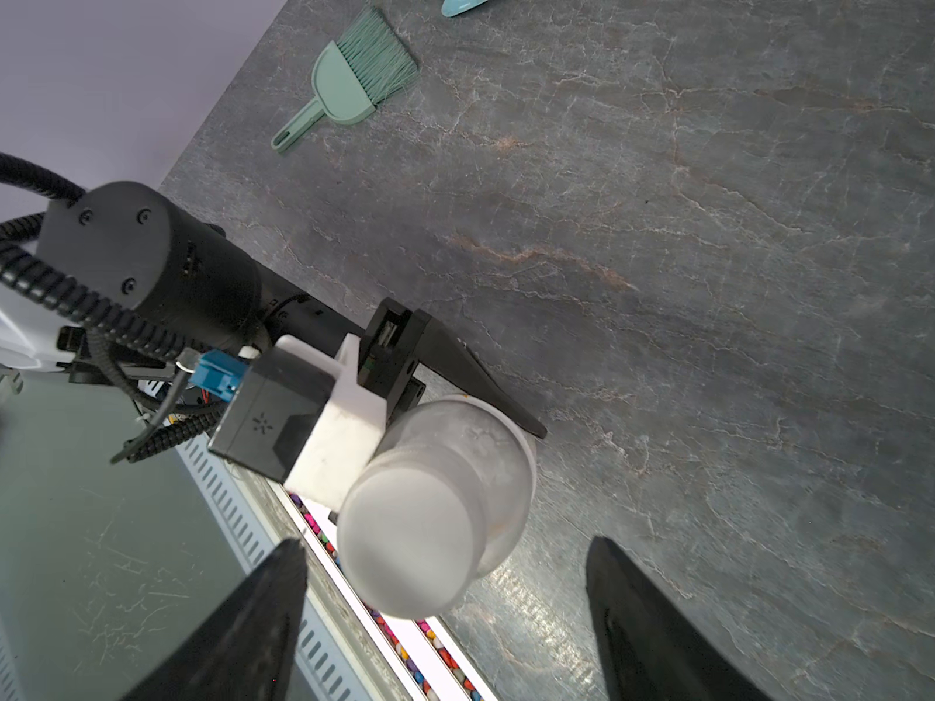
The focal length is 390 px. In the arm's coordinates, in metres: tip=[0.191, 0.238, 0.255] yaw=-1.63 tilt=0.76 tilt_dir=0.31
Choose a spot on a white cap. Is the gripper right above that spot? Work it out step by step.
White cap: pixel (414, 514)
Going straight down, the gripper lands at: (456, 554)
Error right in the picture ≈ -0.012 m
Error up in the picture ≈ 0.008 m
Picture right, in the arm's axes = (cos(yaw), sin(yaw)) = (cos(-1.63), sin(-1.63)) = (-0.059, -0.998)
Picture up, in the arm's axes = (-sin(yaw), cos(yaw)) = (0.998, -0.059)
Move = error right × picture right + error up × picture up = -0.012 × (-0.059, -0.998) + 0.008 × (0.998, -0.059) = (0.009, 0.012) m
Goal = tip + move = (0.191, 0.238) + (0.009, 0.012) = (0.200, 0.250) m
Distance to move = √(0.009² + 0.012²) = 0.015 m
Lined up (within 0.02 m)? 0.015 < 0.02, so yes
